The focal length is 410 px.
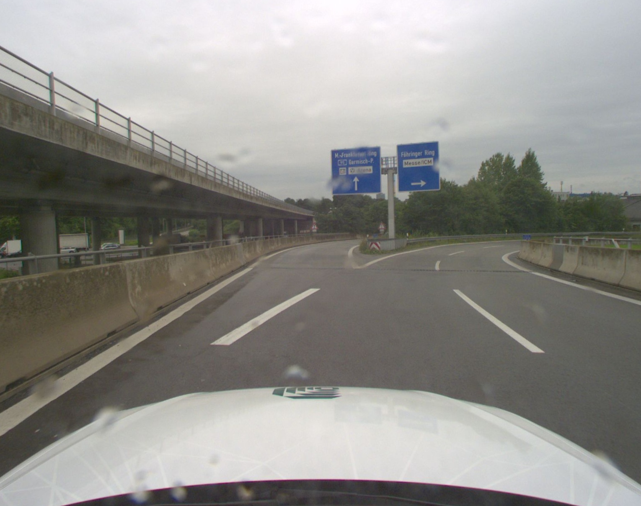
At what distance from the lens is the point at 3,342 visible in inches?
154

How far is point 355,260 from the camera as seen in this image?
75.3 feet

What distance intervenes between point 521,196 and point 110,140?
5852cm

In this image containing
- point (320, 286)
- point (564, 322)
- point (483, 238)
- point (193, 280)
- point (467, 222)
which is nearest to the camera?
point (564, 322)

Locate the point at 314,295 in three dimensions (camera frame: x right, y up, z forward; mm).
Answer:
(-183, -1023, 10117)

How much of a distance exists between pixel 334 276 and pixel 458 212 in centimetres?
3999

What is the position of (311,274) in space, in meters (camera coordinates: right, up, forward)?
(-0.35, -0.78, 15.60)

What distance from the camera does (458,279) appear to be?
13.5 meters

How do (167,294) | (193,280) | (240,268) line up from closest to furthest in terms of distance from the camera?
(167,294) < (193,280) < (240,268)

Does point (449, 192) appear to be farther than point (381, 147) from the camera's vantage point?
Yes

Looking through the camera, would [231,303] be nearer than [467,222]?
Yes

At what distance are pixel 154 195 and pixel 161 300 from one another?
1546 centimetres

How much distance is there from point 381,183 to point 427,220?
628 inches

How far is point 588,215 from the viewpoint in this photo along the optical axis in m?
64.6

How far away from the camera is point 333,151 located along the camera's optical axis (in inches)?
1521

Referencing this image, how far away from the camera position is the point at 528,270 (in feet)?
55.8

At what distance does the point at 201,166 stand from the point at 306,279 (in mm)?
13832

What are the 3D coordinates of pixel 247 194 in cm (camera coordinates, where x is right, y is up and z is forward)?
(-766, 609, 4184)

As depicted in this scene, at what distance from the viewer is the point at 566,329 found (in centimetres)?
653

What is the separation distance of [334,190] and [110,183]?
75.5ft

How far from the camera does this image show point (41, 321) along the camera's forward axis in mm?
4537

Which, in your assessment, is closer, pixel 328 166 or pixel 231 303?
pixel 231 303

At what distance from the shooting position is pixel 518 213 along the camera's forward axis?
6084 centimetres
